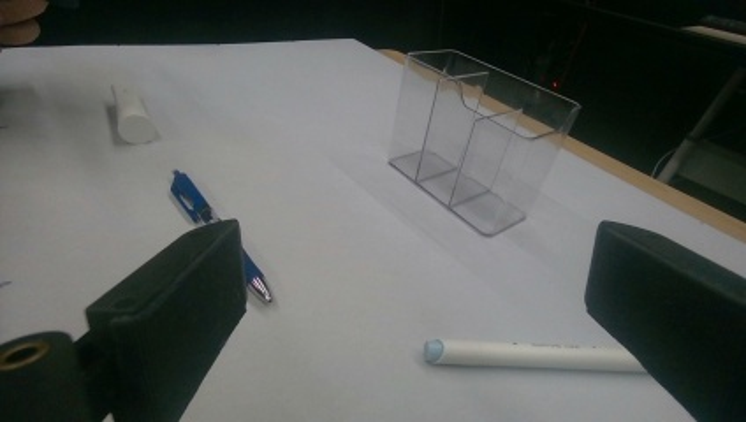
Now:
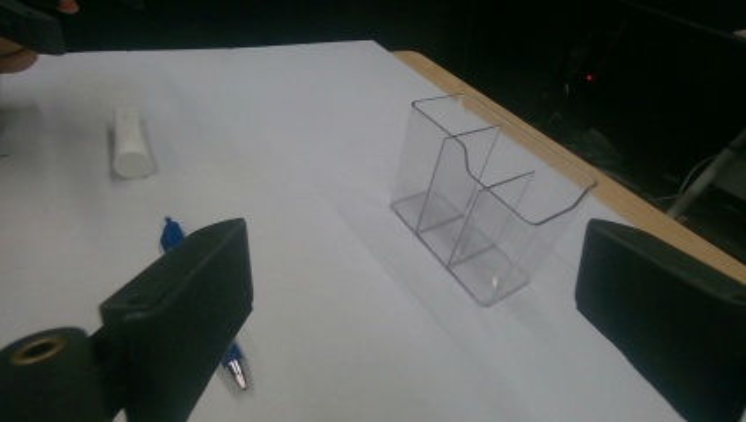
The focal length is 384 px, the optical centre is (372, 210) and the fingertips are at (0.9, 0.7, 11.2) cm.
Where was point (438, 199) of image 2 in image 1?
[432, 157]
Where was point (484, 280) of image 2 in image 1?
[484, 216]
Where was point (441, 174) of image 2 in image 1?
[437, 119]
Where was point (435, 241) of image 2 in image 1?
[434, 188]
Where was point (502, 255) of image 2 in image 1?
[498, 198]
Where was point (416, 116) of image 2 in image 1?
[410, 68]
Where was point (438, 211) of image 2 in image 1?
[434, 166]
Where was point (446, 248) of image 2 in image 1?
[444, 193]
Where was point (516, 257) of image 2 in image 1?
[511, 199]
